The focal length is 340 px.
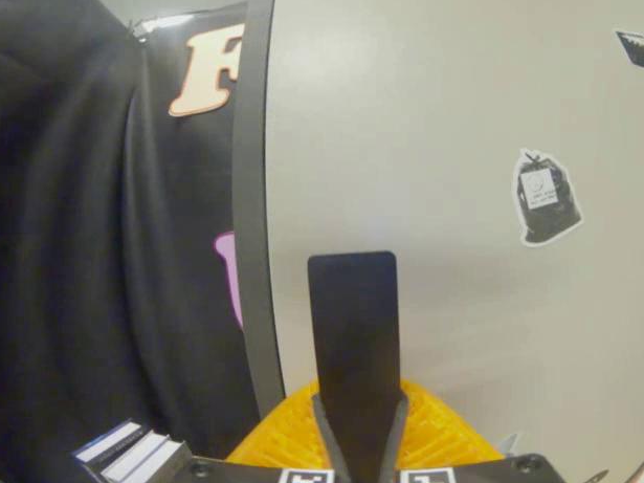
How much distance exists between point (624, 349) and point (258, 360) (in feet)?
0.71

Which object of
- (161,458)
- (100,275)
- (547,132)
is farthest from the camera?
(100,275)

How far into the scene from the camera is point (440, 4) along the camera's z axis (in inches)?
5.76

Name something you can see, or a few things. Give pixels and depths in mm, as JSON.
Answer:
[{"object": "flat black handle", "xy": [352, 319], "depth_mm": 118}]

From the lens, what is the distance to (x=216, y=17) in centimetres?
78.7

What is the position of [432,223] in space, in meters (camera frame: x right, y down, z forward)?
(0.050, -0.009, 0.149)

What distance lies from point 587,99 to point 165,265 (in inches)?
30.74

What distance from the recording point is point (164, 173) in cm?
73.3

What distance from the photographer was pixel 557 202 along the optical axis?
14.3 cm

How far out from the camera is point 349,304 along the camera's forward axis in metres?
0.12

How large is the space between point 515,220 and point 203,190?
0.69 meters

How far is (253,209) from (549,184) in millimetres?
146

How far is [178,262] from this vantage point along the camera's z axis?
0.71 m

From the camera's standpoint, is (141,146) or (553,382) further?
(141,146)

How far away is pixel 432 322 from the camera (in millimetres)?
151

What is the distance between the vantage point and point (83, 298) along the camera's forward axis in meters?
0.61

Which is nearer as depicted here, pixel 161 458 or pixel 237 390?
pixel 161 458

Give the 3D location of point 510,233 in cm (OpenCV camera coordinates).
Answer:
(8.9, -0.4, 14.6)
